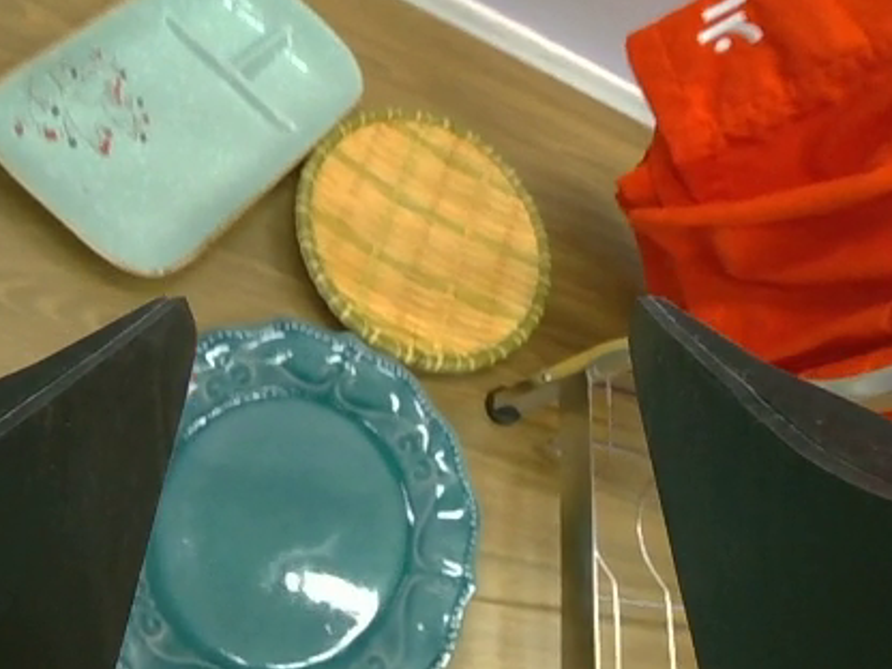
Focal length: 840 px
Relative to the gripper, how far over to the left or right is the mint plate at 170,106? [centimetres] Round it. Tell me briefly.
Around 15 cm left.
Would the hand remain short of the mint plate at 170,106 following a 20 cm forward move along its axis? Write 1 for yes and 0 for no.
1
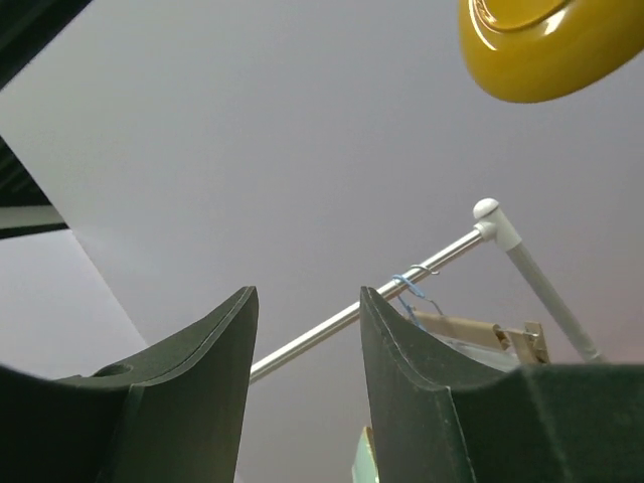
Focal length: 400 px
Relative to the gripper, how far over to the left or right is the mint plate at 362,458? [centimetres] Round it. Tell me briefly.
Around 4 cm right.
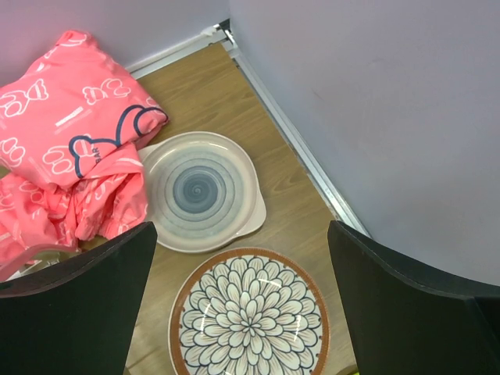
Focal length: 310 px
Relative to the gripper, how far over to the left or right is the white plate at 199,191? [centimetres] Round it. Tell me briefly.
Around 7 cm left.
